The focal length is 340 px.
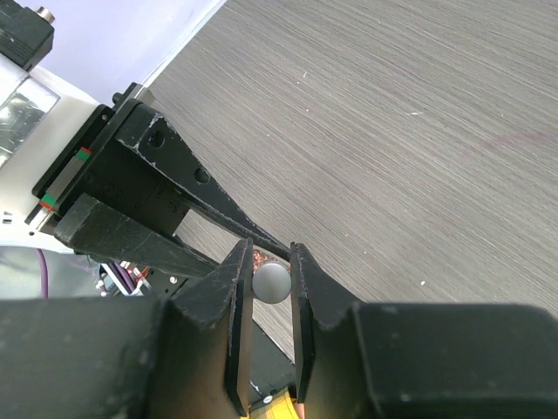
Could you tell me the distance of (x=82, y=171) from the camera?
0.475ft

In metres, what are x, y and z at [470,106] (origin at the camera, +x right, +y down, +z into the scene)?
(0.266, -0.143, 0.474)

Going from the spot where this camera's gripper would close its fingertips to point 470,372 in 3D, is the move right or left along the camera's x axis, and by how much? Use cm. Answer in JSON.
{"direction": "right", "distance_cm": 2.0}

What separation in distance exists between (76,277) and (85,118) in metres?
0.529

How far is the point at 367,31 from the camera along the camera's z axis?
0.551 m

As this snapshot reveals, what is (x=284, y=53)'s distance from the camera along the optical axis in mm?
583

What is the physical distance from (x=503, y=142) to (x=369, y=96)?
7.66 inches

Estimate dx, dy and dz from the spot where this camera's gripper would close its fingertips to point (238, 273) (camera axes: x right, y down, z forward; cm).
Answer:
(-1.0, 0.1, -4.6)

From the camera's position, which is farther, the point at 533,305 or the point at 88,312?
the point at 533,305

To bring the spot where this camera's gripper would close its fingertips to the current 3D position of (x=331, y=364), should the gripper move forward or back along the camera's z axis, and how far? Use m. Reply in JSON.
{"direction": "back", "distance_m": 0.100}

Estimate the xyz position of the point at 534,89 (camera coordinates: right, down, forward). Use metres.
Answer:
(0.343, -0.161, 0.457)

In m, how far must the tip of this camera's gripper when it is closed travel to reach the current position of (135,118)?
0.085

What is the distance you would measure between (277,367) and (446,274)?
0.250 m

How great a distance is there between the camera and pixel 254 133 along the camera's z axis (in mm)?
557

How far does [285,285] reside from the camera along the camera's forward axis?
0.120m

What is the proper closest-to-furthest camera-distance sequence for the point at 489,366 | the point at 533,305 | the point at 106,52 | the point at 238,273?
1. the point at 489,366
2. the point at 238,273
3. the point at 533,305
4. the point at 106,52

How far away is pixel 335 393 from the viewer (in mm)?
49

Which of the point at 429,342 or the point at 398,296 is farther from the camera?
the point at 398,296

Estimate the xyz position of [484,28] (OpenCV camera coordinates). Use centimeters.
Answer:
(30.1, -26.6, 49.8)

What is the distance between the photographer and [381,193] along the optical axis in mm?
475

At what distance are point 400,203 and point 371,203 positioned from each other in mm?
38

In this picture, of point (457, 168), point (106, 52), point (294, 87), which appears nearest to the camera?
point (457, 168)

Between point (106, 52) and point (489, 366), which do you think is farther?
point (106, 52)

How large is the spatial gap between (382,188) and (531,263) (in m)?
0.197

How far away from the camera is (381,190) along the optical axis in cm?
47.7

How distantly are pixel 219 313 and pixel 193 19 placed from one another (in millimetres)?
752

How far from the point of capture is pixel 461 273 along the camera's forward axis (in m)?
0.422
